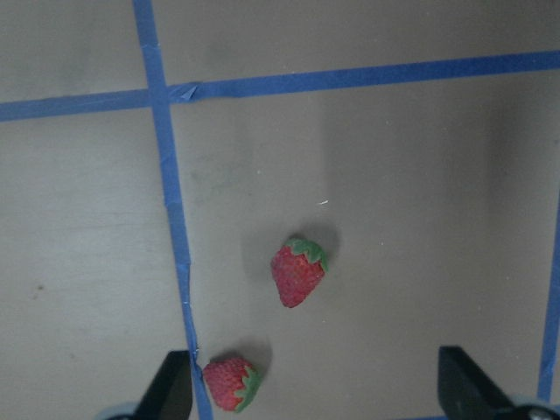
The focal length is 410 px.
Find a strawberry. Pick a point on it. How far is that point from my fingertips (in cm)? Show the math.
Where the fingertips would meet: at (312, 357), depth ≈ 16.0 cm
Strawberry: at (298, 266), depth ≈ 22.6 cm
Ahead = object depth − fingertip depth = 22.6 − 16.0 = 6.6 cm
Right of the fingertips ≈ -0.2 cm
Down from the fingertips ≈ -2.7 cm
Straight-line distance = √(ahead² + right² + down²) = √(6.6² + (-0.2)² + (-2.7)²) = 7.1 cm
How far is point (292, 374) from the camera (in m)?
0.278
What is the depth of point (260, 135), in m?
0.234
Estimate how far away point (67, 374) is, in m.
0.274
